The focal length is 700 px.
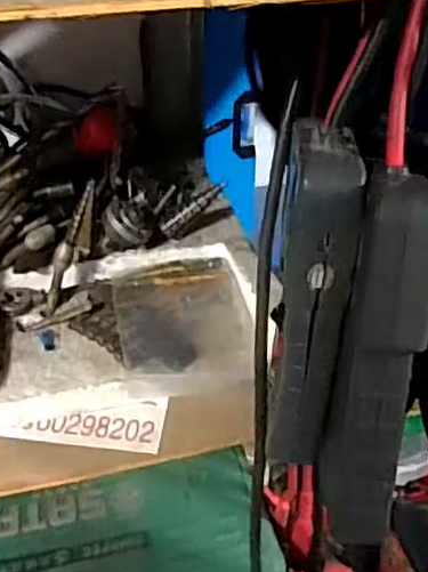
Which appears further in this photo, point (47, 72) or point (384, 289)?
point (47, 72)

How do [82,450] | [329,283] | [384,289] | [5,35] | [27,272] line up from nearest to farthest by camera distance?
[384,289] < [329,283] < [82,450] < [27,272] < [5,35]

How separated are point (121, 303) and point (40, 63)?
0.205m

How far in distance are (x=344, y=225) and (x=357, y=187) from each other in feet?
0.047

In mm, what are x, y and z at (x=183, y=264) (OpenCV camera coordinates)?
(-18, -13, 411)

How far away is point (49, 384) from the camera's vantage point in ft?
1.156

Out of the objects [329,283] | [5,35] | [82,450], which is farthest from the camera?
[5,35]

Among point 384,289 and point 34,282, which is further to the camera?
point 34,282

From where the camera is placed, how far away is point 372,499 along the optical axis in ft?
0.869

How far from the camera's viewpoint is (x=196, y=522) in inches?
20.29

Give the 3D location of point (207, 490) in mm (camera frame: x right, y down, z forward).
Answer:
(-5, 151, 540)

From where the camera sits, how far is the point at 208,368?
363 mm

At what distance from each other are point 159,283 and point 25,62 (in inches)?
7.94

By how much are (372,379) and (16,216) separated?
0.231m

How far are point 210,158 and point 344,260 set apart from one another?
276mm

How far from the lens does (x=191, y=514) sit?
52.1 cm

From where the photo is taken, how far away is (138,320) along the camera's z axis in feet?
1.239

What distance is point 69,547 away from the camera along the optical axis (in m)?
0.505

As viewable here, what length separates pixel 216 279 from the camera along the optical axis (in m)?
0.410

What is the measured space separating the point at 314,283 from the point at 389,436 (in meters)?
0.061

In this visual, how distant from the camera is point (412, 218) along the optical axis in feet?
0.753

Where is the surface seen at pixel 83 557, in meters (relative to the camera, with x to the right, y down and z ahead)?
(-0.089, 0.185, 0.500)
